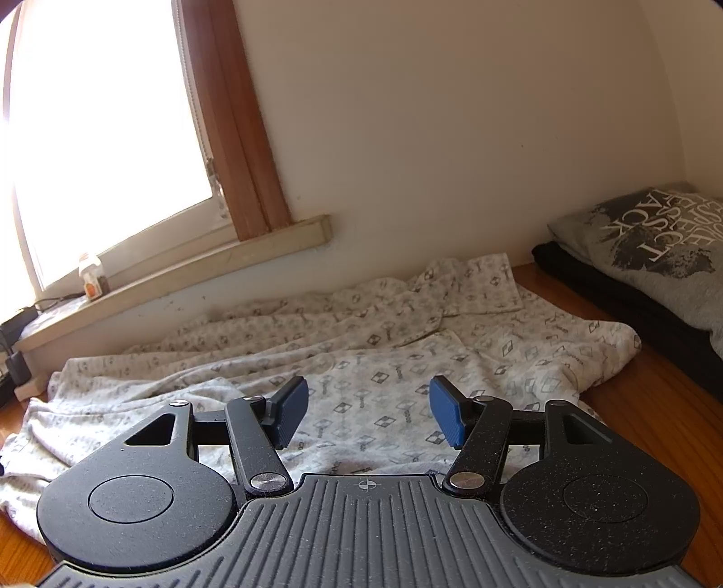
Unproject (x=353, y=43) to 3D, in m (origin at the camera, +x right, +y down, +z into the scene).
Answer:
(-0.014, -0.293, 0.291)

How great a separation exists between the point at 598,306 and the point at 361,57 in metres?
0.35

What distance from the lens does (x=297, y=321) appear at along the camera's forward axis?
340mm

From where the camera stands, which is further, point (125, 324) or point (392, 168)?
point (125, 324)

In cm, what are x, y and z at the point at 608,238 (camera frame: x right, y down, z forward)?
(24.6, -7.0, 27.3)

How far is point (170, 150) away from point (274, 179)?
293mm

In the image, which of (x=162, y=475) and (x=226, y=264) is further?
(x=226, y=264)

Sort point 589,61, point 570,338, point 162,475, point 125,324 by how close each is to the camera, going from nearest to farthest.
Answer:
point 162,475 → point 570,338 → point 589,61 → point 125,324

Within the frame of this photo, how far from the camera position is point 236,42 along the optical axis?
0.928 feet

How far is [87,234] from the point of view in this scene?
51.3cm

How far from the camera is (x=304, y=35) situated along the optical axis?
0.943 ft

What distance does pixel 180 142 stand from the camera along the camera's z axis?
45.9 centimetres

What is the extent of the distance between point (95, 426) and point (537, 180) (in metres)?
0.56

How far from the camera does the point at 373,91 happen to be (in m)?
0.31

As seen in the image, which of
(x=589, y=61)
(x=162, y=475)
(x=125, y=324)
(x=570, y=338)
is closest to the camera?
(x=162, y=475)

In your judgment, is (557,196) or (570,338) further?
(557,196)

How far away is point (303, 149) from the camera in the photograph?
1.114ft

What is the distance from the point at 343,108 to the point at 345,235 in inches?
5.69

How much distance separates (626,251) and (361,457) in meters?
0.29

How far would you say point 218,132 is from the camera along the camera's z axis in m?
0.33

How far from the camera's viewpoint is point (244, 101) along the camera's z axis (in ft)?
1.02

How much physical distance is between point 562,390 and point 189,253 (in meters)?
0.54

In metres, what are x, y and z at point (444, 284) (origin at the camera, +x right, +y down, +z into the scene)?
(0.075, -0.022, 0.320)
